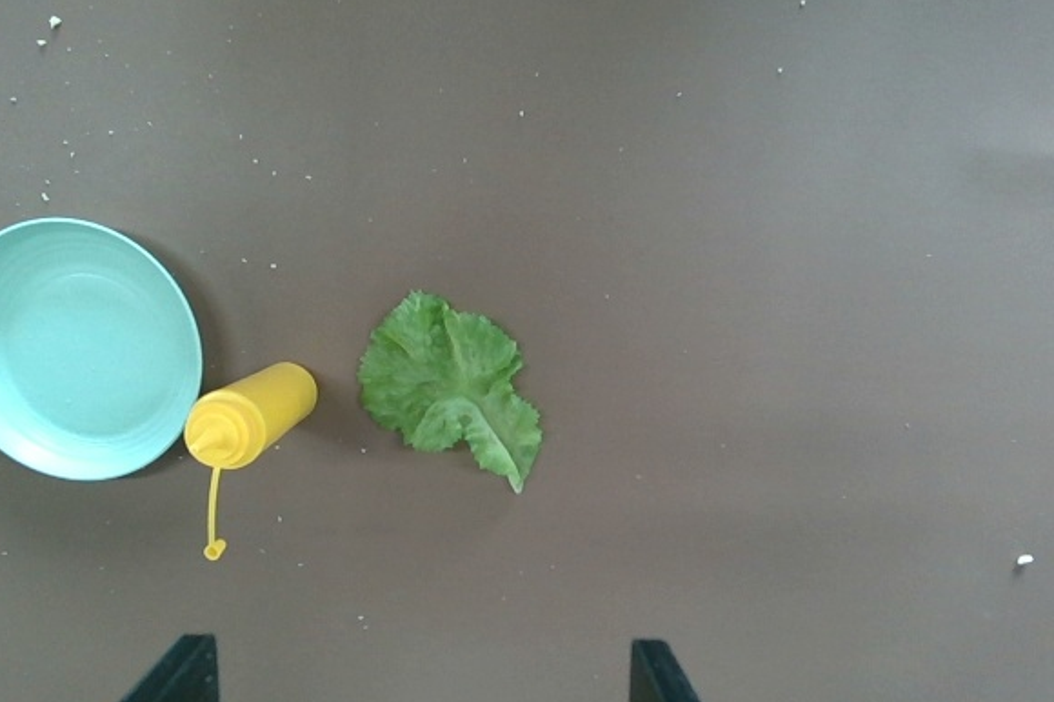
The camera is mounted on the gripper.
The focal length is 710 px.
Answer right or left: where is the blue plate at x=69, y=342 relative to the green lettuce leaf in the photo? left
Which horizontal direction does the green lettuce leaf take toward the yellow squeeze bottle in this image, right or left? left
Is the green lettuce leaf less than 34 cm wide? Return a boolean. true
